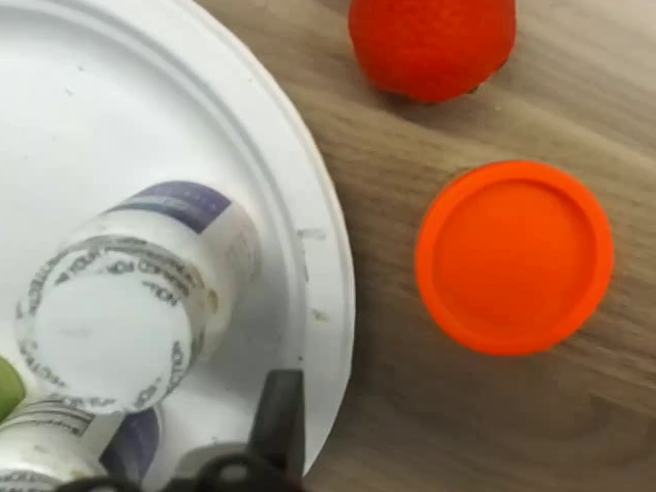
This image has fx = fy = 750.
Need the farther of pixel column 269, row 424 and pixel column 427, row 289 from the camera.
pixel column 427, row 289
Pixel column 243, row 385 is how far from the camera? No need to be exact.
26cm
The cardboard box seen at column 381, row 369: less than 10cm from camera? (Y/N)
can't see any cardboard box
